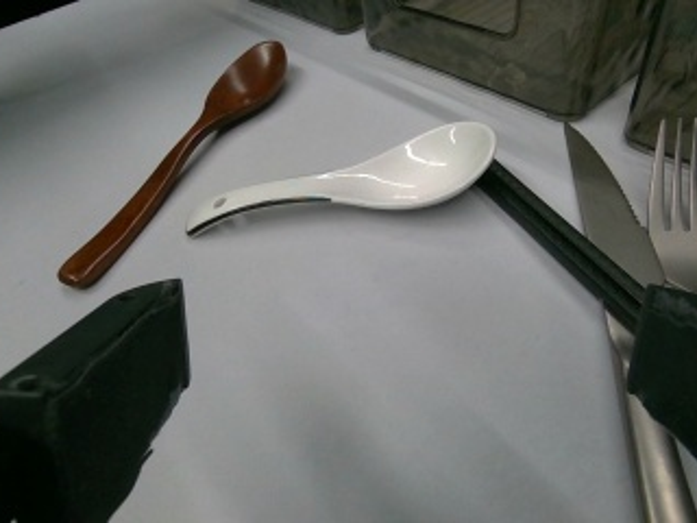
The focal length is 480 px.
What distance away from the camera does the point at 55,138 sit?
295mm

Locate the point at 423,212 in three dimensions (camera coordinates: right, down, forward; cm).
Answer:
(3.1, -2.0, 19.3)

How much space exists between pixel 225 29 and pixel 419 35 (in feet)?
0.588

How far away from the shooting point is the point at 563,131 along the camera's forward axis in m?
0.211

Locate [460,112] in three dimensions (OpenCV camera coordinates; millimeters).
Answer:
(56, -74, 235)

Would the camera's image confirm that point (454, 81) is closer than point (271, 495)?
No

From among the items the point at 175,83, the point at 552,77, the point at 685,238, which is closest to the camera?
the point at 685,238

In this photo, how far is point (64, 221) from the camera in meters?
0.235

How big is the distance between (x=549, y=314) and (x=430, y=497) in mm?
69

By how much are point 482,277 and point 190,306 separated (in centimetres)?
11.0

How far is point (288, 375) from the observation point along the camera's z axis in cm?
15.5

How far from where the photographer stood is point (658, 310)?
7.5 cm

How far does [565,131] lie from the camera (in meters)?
0.210

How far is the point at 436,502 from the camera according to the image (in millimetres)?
122

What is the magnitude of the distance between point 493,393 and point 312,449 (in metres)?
0.055

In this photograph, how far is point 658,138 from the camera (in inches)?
6.76

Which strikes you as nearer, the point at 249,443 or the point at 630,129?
the point at 249,443

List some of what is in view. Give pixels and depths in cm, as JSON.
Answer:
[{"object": "brown wooden spoon", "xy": [168, 164], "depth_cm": 23.3}, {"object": "white spoon", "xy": [367, 173], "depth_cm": 19.8}, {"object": "fork", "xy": [687, 205], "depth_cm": 16.8}, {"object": "knife", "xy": [604, 229], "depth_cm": 16.7}]
